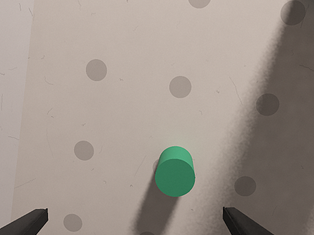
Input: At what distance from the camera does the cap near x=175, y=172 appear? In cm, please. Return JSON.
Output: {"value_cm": 13.9}
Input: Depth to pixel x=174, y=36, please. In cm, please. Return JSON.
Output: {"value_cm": 15.4}
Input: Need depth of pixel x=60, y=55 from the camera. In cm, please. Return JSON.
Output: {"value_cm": 16.2}
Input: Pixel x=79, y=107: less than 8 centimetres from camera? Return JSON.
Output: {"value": false}
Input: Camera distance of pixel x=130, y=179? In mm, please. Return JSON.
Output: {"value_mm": 171}
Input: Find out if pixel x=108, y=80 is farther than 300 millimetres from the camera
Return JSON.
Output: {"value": false}
